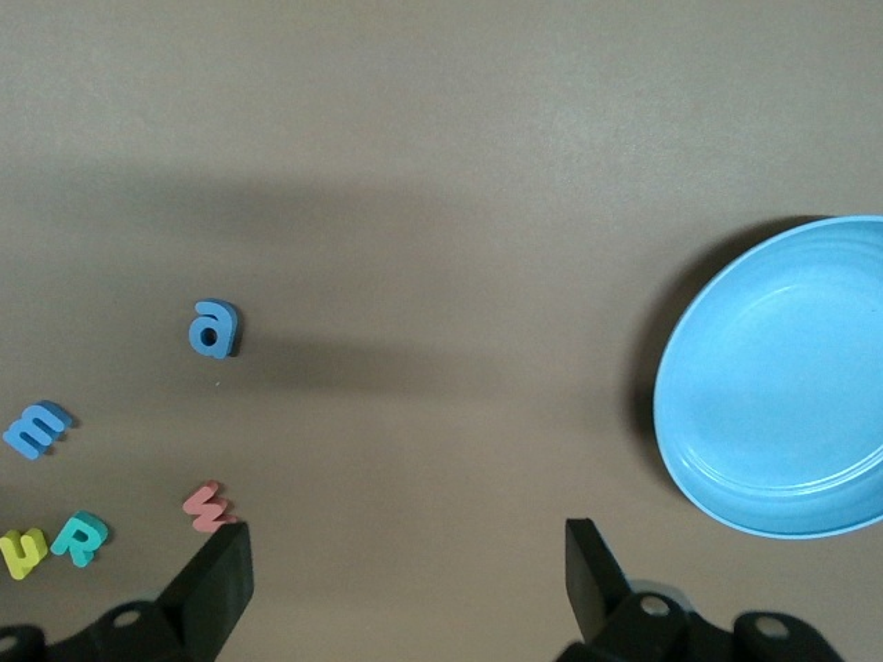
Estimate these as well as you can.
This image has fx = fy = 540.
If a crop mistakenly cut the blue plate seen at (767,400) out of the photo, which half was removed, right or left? Right
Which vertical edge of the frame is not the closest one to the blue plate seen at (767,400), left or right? Left
